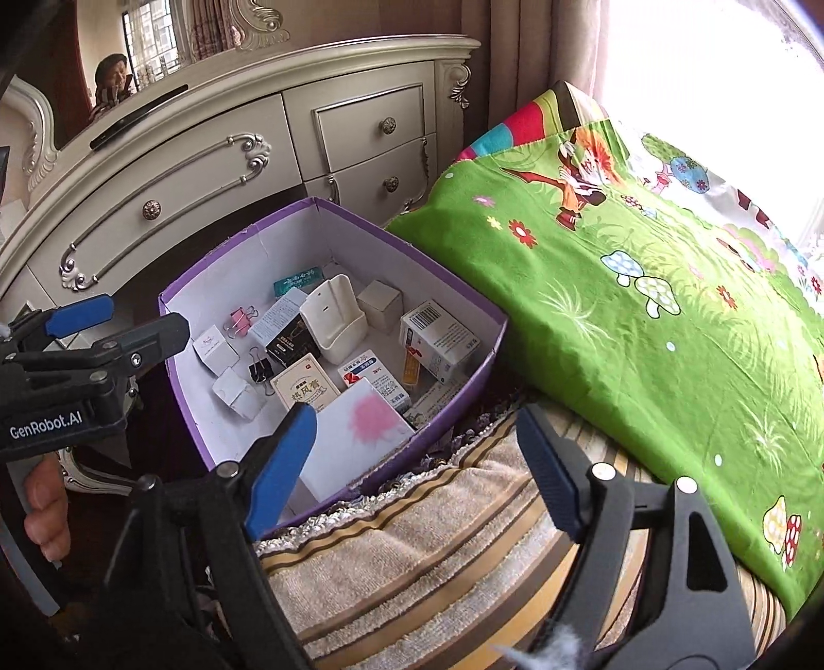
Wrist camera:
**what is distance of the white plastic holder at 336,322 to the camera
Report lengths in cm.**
33.1

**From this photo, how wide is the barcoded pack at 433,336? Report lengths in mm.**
71

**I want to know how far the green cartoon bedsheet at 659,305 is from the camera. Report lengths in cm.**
24.2

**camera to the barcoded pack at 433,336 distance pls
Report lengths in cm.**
28.1

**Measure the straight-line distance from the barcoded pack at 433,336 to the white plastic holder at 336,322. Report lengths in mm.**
113

